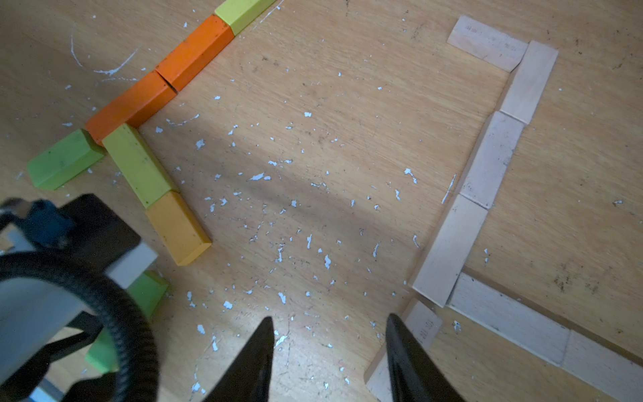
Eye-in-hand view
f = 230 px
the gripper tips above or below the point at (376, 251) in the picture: below
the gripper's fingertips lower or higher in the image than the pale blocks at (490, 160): lower
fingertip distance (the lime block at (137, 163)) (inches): 9.3
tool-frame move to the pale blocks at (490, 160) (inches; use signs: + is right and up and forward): +6.0, +1.0, +5.5
